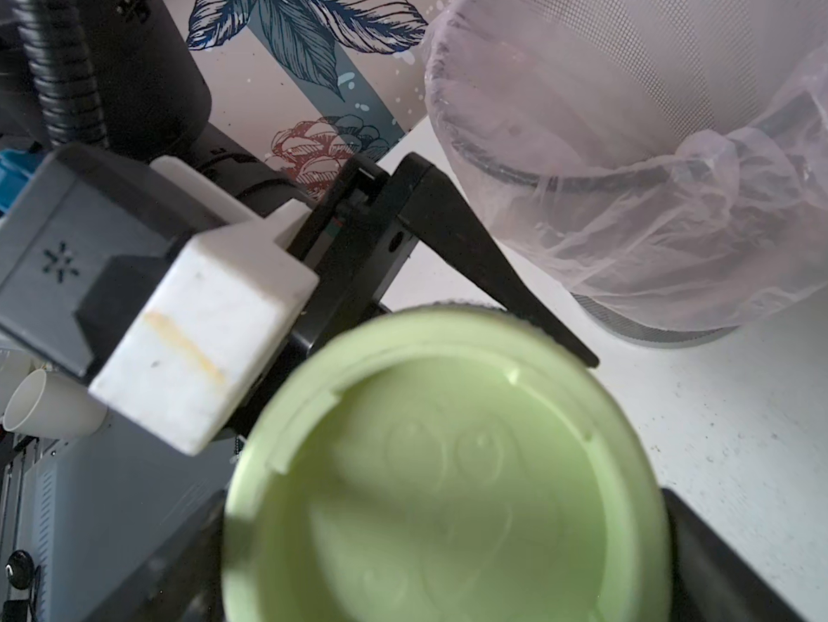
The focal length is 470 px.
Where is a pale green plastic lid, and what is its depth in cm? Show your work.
Pixel: (447, 527)
Edge pixels: (230, 487), (657, 487)
Size in pixels = 657 - 230 = 427 px
Physical size ≈ 7.6 cm
Depth = focal length · physical size / size in pixels = 470 · 7.6 / 427 = 8.4 cm
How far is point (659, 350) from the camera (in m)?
0.426
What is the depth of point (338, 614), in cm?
9.0
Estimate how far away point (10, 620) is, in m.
0.604
